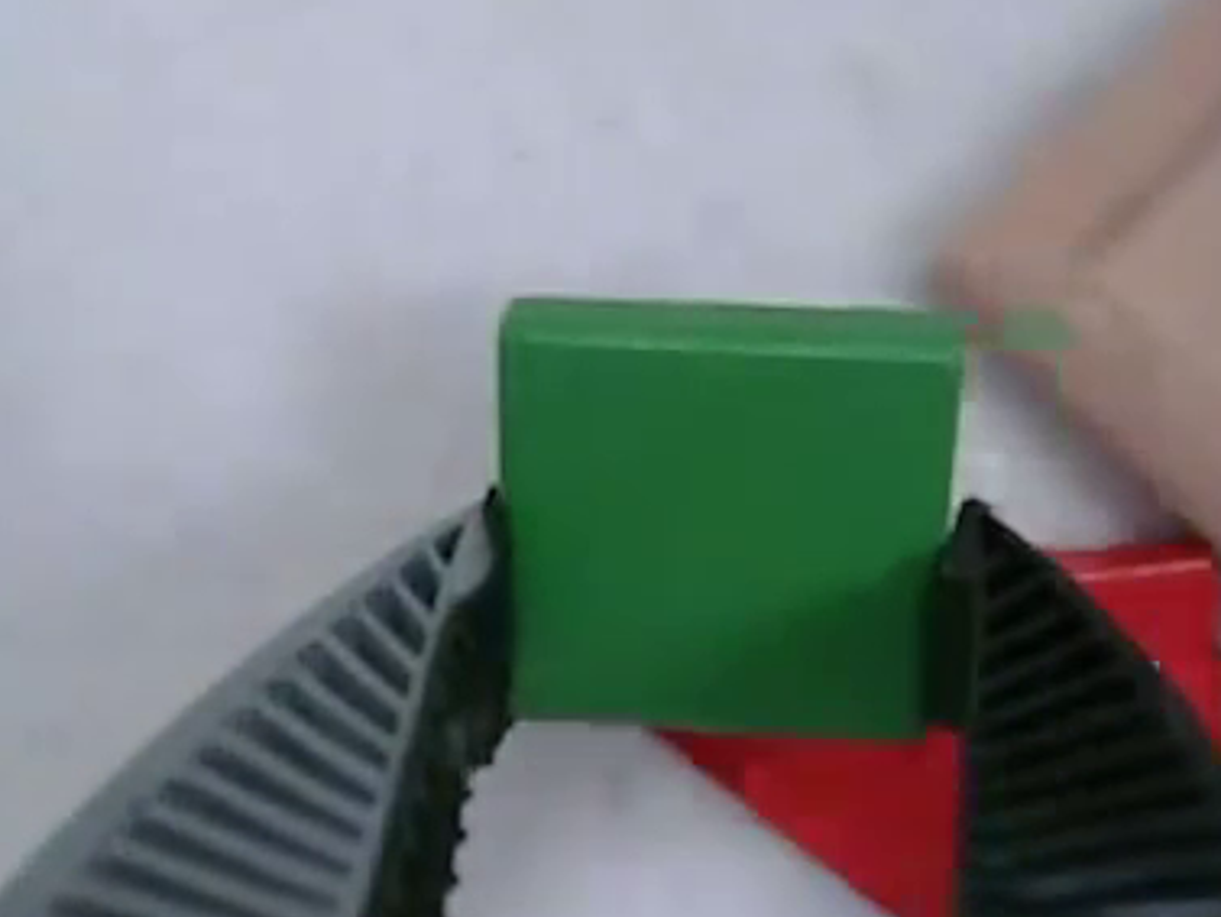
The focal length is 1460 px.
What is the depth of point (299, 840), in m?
0.088
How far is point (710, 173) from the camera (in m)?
0.152
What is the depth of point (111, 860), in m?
0.085
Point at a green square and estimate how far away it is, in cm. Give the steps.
Pixel: (730, 461)
Endpoints: (510, 510), (943, 526)
Span in the image = √((943 - 510)² + (526 - 510)²) = 433 px
Physical span ≈ 3.5 cm
Depth = focal length × physical span / span in the image = 1460 × 3.5 / 433 = 11.8 cm
